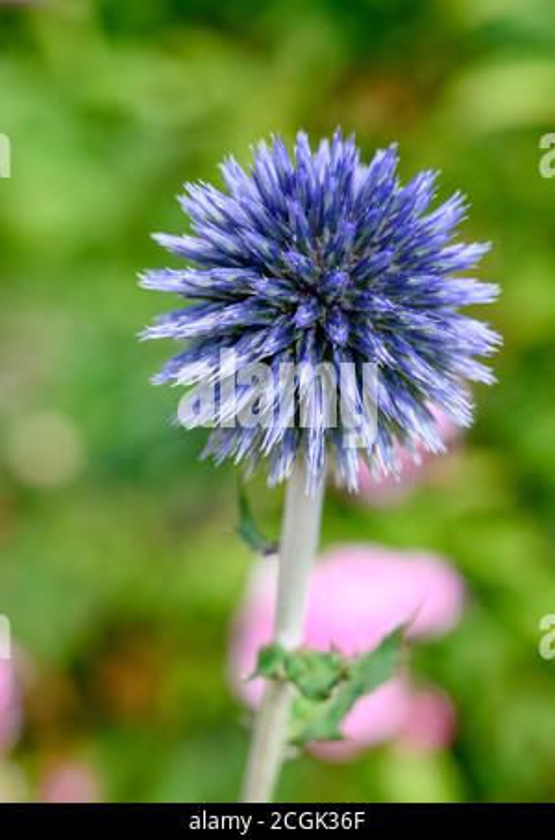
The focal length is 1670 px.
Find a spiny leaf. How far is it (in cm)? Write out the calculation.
Position in the image: (345, 694)
Opposite edges: (293, 741), (400, 641)
Size in pixels = sqrt((400 - 293)^2 + (741 - 641)^2) = 146 px
Physical size: about 1.7 cm
Distance = focal length * physical size / size in pixels = 1670 * 1.7 / 146 = 19.4 cm
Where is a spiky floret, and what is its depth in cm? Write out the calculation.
Position in the image: (326, 306)
Opposite edges: (222, 165), (441, 450)
Size in pixels = sqrt((441 - 222)^2 + (450 - 165)^2) = 359 px
Physical size: about 4.2 cm
Distance = focal length * physical size / size in pixels = 1670 * 4.2 / 359 = 19.5 cm
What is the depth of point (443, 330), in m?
0.195
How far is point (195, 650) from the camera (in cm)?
33.3
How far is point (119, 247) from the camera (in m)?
0.383
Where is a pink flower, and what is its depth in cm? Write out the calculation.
Position in the image: (357, 628)
Opposite edges: (256, 568), (454, 716)
Size in pixels = sqrt((454 - 256)^2 + (716 - 568)^2) = 247 px
Physical size: about 4.3 cm
Distance = focal length * physical size / size in pixels = 1670 * 4.3 / 247 = 29.1 cm
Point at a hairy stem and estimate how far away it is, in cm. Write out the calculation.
Position in the image: (283, 630)
Opposite edges: (261, 800), (302, 459)
Size in pixels = sqrt((302 - 261)^2 + (800 - 459)^2) = 343 px
Physical size: about 4.0 cm
Distance = focal length * physical size / size in pixels = 1670 * 4.0 / 343 = 19.5 cm
